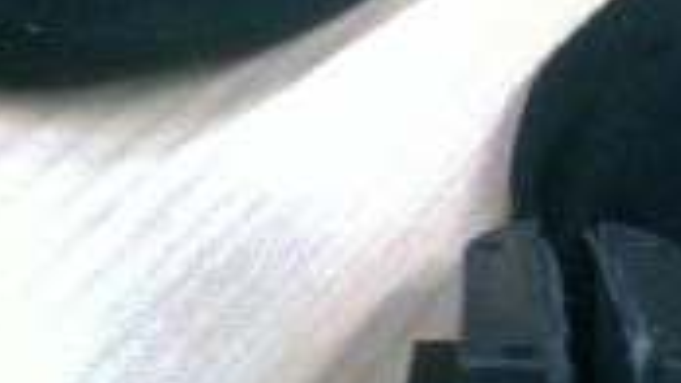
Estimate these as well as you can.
The photo places pixel (334, 189) at a depth of 4.7 inches.
Pixel (29, 5) is at a depth of 5.0 inches.
As far as I can tell, pixel (95, 263) is 4.5 inches from the camera.
Measured from the camera, pixel (111, 37) is 4.8 inches away.
Going straight from pixel (29, 5) to pixel (115, 127) covers 0.8 inches.
Measured from the camera, pixel (405, 76) is 5.0 inches away.
Along the camera's viewing axis, pixel (60, 302) is 4.4 inches out.
From the viewpoint of this photo, pixel (115, 127) is 4.8 inches away.
